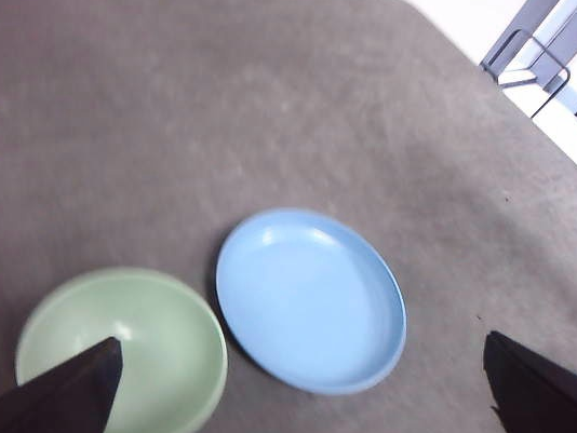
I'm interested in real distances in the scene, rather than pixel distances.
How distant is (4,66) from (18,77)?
20mm

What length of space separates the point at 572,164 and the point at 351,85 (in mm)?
469

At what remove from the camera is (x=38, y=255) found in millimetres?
423

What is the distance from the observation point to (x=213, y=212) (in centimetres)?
52.0

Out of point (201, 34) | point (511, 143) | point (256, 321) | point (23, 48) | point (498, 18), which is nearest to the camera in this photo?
point (256, 321)

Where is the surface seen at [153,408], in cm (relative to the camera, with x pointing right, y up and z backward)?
(-10.2, -14.6, -37.3)

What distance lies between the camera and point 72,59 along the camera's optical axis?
1.913ft

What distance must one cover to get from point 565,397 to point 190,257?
41.5cm

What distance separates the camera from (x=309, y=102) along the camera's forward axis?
718mm

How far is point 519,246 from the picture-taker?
2.271 feet

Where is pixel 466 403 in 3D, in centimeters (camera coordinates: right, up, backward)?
(18.1, -19.0, -49.0)

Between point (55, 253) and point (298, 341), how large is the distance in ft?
0.742

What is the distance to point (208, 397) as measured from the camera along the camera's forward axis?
14.50 inches

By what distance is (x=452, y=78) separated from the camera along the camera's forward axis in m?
0.954

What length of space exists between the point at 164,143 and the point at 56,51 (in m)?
0.169

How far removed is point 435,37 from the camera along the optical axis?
1.052 m

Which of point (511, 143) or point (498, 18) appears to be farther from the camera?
point (498, 18)

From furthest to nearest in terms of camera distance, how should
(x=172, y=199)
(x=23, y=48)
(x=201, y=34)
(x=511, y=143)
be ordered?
(x=511, y=143), (x=201, y=34), (x=23, y=48), (x=172, y=199)

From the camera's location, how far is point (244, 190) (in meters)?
0.557

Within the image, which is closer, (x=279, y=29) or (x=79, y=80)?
(x=79, y=80)

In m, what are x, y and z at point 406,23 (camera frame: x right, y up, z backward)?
(0.249, 0.406, -1.039)

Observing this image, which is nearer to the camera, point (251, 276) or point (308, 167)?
point (251, 276)

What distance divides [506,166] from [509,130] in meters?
0.126
